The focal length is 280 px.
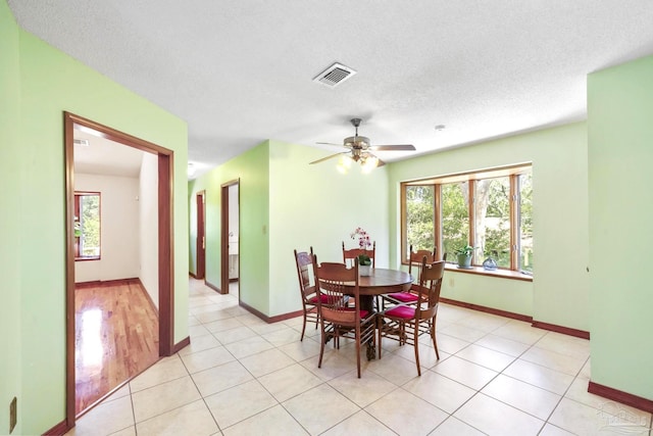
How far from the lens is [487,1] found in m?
1.43

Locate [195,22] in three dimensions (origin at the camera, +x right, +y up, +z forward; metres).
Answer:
(-0.74, 1.10, 1.57)

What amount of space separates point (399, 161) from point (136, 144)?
4077mm

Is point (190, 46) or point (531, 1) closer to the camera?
point (531, 1)

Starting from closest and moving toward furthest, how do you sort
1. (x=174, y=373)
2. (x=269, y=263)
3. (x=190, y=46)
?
(x=190, y=46)
(x=174, y=373)
(x=269, y=263)

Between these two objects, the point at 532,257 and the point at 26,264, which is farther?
the point at 532,257

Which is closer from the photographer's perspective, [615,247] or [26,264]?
[26,264]

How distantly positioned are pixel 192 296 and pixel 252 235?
6.84 feet

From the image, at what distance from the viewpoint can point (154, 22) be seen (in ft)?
5.14

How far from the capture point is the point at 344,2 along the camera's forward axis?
56.2 inches

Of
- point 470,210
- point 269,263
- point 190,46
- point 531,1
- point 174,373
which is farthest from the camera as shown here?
point 470,210

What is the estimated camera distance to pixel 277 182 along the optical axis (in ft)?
12.6

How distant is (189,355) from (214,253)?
2970 mm

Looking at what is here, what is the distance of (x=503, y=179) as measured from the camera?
4.32 meters

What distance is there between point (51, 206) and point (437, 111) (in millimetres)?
3278

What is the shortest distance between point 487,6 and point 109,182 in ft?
25.7

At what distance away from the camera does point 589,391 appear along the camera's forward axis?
7.12 ft

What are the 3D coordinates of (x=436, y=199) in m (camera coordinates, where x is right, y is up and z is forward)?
(2.01, 0.34, 5.10)

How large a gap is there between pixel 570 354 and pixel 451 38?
10.4 feet

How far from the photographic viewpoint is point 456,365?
8.62 feet

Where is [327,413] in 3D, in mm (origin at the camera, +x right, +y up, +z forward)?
(4, -1384, 1979)

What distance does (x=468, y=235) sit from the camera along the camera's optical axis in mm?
4684

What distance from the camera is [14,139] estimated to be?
1509mm
